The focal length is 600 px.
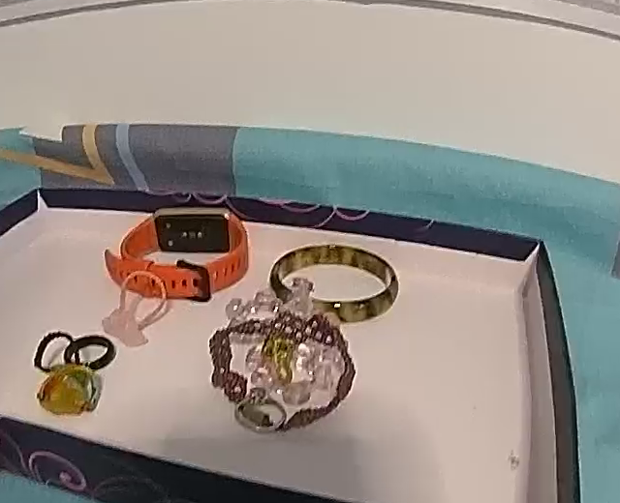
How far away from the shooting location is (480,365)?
0.24m

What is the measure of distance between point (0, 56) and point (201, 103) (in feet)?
0.61

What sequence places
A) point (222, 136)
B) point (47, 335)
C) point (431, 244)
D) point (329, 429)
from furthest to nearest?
point (222, 136) > point (431, 244) > point (47, 335) > point (329, 429)

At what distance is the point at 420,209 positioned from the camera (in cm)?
37.1

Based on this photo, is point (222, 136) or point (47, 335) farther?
point (222, 136)

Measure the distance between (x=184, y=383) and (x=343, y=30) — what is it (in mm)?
248

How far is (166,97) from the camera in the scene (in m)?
0.41

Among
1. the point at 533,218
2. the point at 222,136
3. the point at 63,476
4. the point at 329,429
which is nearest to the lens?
the point at 63,476

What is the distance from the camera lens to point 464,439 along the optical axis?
0.20 meters

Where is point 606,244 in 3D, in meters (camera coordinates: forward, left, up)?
(0.343, -0.187, 0.014)

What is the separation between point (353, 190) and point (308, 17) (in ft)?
0.38

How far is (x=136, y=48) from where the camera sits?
40.1 centimetres

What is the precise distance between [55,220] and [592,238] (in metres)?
0.33

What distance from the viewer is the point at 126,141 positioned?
0.41 m

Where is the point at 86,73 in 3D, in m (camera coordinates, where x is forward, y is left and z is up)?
(0.417, 0.162, 0.142)

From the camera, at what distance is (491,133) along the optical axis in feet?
1.19

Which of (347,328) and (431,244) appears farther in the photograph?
(431,244)

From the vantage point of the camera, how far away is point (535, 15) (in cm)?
32.6

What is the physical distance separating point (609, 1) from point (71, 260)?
1.162 ft

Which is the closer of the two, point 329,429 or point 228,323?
point 329,429

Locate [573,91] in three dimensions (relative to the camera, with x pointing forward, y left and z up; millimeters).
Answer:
(337, -163, 107)

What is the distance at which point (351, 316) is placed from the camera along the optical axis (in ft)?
0.86

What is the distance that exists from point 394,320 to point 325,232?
0.07 meters
